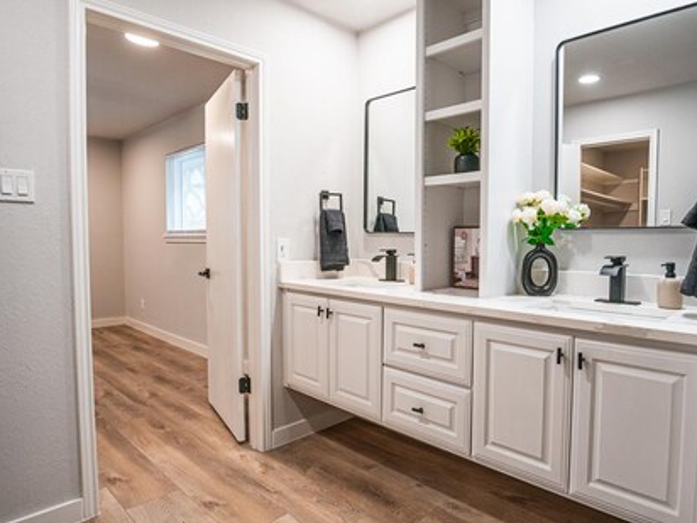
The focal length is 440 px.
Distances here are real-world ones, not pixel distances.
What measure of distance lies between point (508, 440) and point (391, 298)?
0.73 meters

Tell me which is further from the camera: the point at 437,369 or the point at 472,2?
the point at 472,2

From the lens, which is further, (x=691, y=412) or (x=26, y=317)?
(x=26, y=317)

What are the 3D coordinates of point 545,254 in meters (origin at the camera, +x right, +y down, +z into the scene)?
(0.89, -0.03, 1.85)

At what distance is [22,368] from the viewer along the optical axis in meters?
1.85

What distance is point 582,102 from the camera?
1.80 meters

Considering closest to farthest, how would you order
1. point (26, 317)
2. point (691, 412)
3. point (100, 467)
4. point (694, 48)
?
point (691, 412), point (694, 48), point (26, 317), point (100, 467)

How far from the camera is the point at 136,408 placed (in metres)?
3.18

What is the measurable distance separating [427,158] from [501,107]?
17.2 inches

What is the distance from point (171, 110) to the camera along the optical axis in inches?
193

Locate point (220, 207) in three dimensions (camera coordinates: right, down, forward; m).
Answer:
(-0.76, -0.34, 2.80)

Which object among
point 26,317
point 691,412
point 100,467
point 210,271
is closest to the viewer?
point 691,412

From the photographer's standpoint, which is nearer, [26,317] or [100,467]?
[26,317]

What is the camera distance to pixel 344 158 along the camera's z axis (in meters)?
2.82

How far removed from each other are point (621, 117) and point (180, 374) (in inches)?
148

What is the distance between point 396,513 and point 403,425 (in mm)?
352

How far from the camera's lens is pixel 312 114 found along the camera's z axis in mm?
2639

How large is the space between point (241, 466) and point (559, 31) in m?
2.63

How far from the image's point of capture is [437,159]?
2.20m

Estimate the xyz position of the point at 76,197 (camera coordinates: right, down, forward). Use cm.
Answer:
(-107, -26, 191)

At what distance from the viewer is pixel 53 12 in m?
1.84

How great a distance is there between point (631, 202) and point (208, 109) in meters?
2.59

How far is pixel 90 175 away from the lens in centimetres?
598
